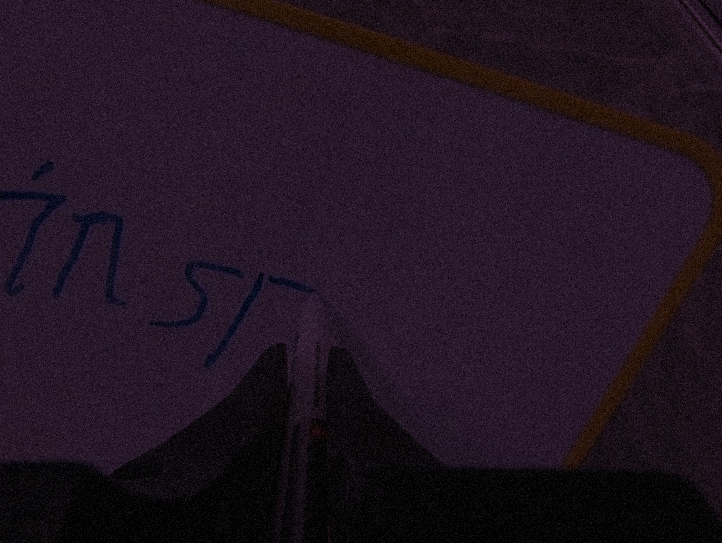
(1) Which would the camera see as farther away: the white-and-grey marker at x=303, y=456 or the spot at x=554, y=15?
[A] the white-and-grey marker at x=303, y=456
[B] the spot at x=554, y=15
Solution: [B] the spot at x=554, y=15
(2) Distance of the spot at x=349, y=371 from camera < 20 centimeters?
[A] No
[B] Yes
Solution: [B] Yes
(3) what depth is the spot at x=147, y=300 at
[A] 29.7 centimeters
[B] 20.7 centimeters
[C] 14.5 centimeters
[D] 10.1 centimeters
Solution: [B] 20.7 centimeters
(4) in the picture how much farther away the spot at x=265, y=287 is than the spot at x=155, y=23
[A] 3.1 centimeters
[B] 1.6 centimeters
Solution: [A] 3.1 centimeters
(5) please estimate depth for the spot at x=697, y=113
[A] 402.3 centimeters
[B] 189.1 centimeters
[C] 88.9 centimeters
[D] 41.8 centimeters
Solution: [D] 41.8 centimeters
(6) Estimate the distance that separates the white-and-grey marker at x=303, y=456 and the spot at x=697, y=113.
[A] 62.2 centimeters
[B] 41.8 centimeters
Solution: [B] 41.8 centimeters
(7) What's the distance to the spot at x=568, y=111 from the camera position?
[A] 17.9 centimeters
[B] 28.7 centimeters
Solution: [A] 17.9 centimeters
